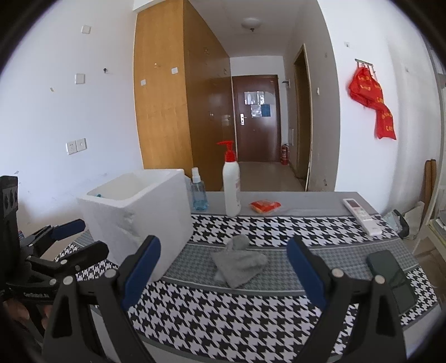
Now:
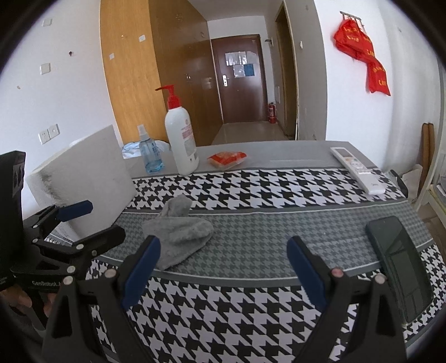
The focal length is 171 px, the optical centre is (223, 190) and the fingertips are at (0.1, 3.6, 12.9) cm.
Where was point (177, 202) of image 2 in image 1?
[240, 240]
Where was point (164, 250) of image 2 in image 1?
[235, 274]
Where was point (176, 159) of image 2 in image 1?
[226, 203]
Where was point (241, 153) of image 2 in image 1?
[277, 203]
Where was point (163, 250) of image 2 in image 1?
[234, 273]
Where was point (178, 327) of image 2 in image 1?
[251, 324]
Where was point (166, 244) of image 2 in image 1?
[235, 269]
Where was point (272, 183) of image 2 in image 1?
[301, 228]
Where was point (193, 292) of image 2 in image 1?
[258, 301]
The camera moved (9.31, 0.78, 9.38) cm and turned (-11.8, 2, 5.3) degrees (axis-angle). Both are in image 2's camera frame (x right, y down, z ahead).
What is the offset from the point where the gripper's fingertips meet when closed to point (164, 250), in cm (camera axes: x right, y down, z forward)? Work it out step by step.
Match in image 1: (235, 274)
Lens distortion: too large to triangulate
Depth by eye ≈ 19.5 cm
Right of the camera ≈ -7.3 cm
Down from the camera ≈ 7.5 cm
From the fingertips = (right, down, depth) − fingertips = (-7.3, 7.5, 19.5) − (0.1, 3.6, 12.9) = (-7.4, 3.9, 6.6) cm
Would the fingertips close on that exact spot? no
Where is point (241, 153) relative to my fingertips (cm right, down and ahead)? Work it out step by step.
Match in image 1: (277, 203)
Lens distortion: too large to triangulate
Depth by eye ≈ 36.4 cm
Right of the camera ≈ 4.0 cm
Down from the camera ≈ -7.9 cm
From the fingertips = (right, down, depth) − fingertips = (4.0, -7.9, 36.4) − (0.1, 3.6, 12.9) = (3.9, -11.5, 23.5) cm
Would the fingertips close on that exact spot? no
